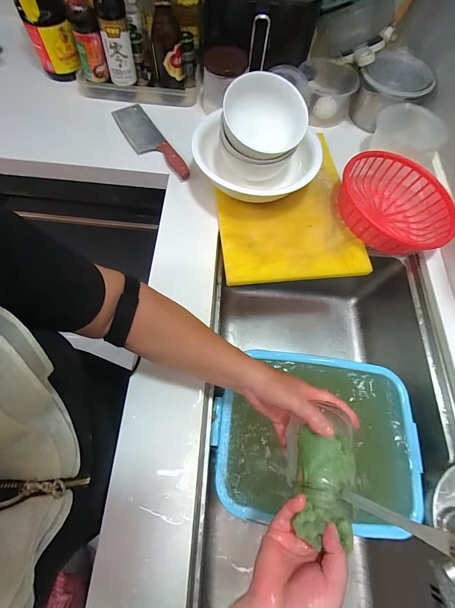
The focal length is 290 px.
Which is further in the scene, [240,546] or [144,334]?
[240,546]

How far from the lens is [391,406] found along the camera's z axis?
526 mm

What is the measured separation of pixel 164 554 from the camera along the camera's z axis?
407 millimetres

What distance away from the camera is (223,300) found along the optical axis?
77.6 centimetres

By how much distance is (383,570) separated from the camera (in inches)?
23.47

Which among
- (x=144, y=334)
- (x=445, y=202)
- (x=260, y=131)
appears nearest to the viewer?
(x=144, y=334)

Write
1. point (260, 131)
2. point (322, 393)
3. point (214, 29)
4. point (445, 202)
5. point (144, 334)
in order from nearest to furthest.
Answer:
point (144, 334) → point (322, 393) → point (260, 131) → point (445, 202) → point (214, 29)

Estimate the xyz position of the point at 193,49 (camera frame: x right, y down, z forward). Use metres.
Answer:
(-0.085, -0.636, 0.679)

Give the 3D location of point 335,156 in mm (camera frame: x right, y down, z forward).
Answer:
(298, -412, 792)

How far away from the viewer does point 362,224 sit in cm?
52.2

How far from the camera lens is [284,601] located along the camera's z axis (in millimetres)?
282

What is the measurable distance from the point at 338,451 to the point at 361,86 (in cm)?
75.0

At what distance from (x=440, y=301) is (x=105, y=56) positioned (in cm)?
90.1

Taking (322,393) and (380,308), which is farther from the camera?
(380,308)

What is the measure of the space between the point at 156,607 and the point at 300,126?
0.746 m

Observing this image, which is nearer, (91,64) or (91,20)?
(91,20)

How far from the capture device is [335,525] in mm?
322

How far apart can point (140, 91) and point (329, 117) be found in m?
0.484

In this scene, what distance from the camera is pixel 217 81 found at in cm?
62.5

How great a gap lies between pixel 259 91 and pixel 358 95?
0.328m

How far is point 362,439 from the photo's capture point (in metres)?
0.519

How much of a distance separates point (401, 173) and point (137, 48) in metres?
0.681

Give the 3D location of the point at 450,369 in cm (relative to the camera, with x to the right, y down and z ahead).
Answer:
(39.9, 11.5, 54.6)
